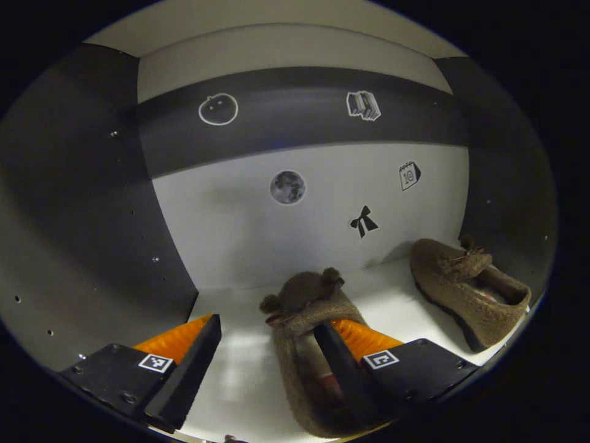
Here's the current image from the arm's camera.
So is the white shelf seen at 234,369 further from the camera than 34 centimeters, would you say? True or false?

false

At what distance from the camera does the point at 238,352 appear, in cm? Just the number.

16.3

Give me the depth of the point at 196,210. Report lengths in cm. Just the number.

20.6

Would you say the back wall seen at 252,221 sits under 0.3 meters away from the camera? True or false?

true

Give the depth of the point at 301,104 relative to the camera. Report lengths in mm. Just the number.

169

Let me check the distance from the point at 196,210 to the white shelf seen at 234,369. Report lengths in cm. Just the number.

20.7

